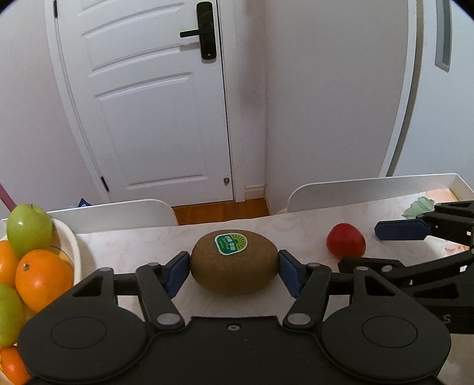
Do you know how wide the brown kiwi is? No need to be exact. Answer: Maybe 6 cm.
What's the camera's distance to the cream bowl? No need to be exact. Answer: 15 cm or so.
